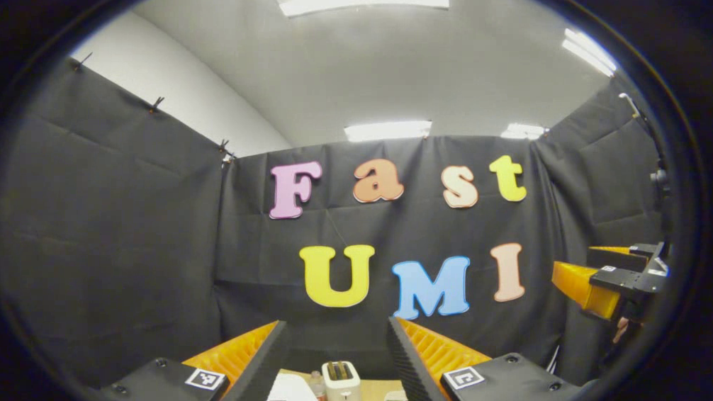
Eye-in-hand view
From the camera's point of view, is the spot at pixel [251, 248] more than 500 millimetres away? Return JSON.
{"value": true}

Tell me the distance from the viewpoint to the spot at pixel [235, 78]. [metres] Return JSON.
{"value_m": 2.074}

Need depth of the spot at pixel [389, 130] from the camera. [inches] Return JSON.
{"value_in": 114.9}

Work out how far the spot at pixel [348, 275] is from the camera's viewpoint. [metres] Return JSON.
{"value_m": 0.984}

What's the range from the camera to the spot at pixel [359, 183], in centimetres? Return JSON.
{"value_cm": 114.8}

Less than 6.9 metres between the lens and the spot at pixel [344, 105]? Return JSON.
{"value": true}

